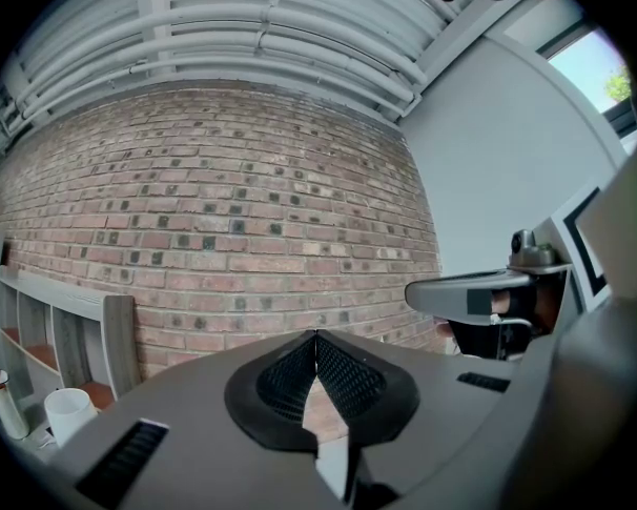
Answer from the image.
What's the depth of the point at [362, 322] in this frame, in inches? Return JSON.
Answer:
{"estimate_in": 21.6}
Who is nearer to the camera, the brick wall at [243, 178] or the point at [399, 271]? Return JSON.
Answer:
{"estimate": "brick wall at [243, 178]"}
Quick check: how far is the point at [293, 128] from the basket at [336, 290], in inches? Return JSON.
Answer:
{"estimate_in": null}
